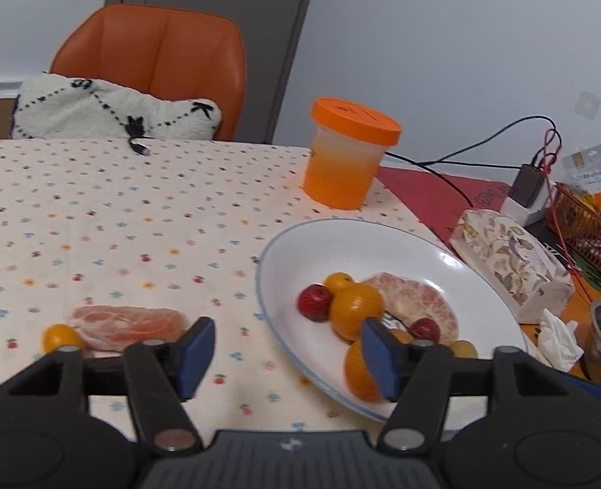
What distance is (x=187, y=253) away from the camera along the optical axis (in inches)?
11.98

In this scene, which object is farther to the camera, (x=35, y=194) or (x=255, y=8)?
(x=255, y=8)

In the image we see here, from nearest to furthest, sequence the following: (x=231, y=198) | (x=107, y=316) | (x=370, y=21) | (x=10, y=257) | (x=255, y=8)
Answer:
(x=107, y=316) → (x=10, y=257) → (x=231, y=198) → (x=370, y=21) → (x=255, y=8)

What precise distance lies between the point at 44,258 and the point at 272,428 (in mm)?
204

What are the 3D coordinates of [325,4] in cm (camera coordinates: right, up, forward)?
(11.3, 102.7, 145.2)

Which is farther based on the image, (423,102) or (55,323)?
(423,102)

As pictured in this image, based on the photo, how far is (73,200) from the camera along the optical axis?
31.7cm

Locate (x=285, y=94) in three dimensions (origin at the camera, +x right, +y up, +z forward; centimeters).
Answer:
(-7.0, 72.2, 179.2)

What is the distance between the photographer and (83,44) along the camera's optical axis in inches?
28.10

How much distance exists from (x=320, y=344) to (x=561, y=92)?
82.9 centimetres

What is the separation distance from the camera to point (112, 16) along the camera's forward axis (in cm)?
74.2

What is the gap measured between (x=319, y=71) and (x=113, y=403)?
62.32 inches

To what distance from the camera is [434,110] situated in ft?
3.42

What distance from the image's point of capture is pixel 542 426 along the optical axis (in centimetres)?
5.7

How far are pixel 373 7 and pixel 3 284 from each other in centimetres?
140.2

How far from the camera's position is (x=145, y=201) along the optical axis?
350mm

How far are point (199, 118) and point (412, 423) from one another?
0.78 m

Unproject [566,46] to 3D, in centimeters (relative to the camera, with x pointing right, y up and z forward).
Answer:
(61.1, 44.3, 65.1)

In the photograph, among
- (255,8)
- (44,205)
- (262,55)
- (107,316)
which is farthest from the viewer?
(262,55)

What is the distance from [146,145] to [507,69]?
0.86 m

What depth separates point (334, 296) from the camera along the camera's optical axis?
259 millimetres

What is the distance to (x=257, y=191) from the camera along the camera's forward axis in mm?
420

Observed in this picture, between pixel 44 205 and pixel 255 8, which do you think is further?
pixel 255 8
